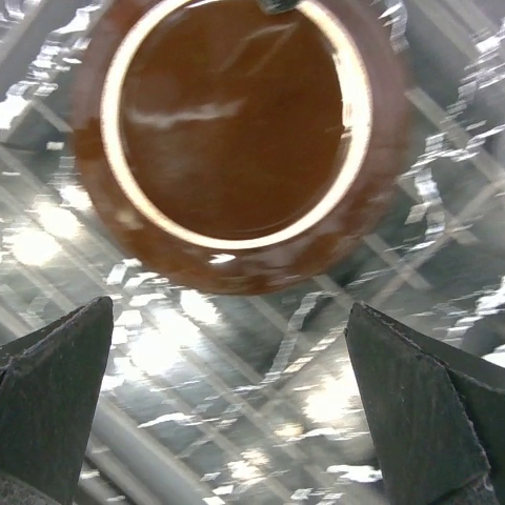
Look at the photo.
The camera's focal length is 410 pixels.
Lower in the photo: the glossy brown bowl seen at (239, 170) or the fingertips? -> the fingertips
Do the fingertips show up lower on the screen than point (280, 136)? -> yes
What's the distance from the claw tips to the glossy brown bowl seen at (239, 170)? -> 6.5 centimetres
